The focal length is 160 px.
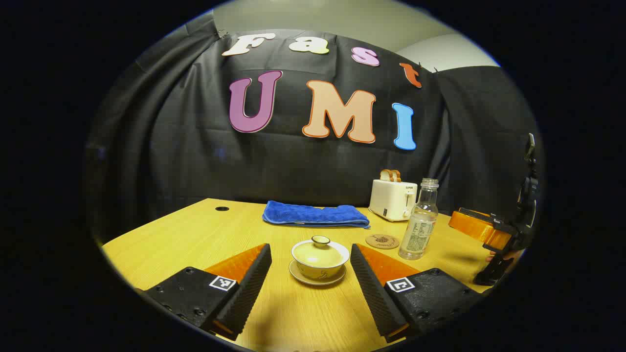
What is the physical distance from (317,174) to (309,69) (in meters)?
0.617

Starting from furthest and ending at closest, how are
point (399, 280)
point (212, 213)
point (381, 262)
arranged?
point (212, 213) > point (381, 262) > point (399, 280)

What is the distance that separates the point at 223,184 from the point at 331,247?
2.065ft

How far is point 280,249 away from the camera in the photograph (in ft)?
1.011

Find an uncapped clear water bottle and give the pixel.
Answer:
(419,222)

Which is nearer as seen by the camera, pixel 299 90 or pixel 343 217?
pixel 343 217

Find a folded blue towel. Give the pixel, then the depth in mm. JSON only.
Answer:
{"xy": [315, 215], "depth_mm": 484}

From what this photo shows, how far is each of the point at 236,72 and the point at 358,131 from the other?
722 mm

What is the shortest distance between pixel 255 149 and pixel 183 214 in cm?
43.0

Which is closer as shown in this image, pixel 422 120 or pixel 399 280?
pixel 399 280

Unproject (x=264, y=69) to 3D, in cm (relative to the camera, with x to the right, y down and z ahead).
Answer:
(-23.6, -62.5, 57.8)

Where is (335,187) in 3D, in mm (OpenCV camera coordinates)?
(108, 49, 714)

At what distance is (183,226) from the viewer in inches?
11.86

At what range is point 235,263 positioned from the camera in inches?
3.93

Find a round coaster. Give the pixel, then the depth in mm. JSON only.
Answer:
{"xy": [382, 241], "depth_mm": 357}

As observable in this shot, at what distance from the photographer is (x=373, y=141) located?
69.0 cm

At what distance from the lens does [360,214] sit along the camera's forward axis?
52.0 cm

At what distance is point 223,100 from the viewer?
0.583 m

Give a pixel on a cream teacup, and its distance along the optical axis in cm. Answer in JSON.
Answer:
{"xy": [320, 261], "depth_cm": 18.4}

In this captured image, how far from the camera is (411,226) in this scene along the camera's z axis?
0.261 m

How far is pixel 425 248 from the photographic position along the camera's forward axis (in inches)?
9.51

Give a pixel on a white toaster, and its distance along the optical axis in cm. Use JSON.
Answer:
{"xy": [392, 199], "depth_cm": 52.3}

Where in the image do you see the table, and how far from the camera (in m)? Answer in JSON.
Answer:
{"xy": [195, 234], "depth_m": 0.280}
